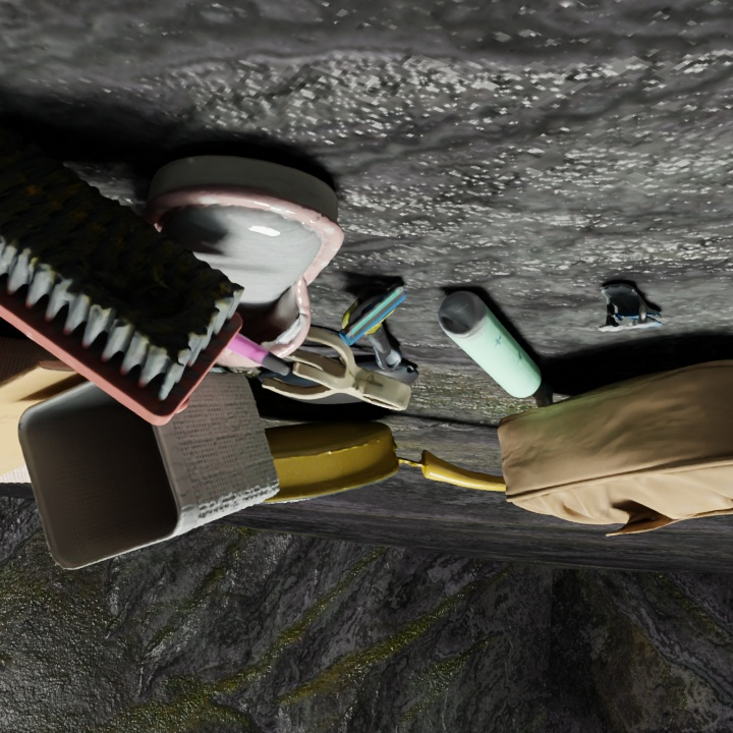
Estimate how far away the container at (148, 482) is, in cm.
52.8
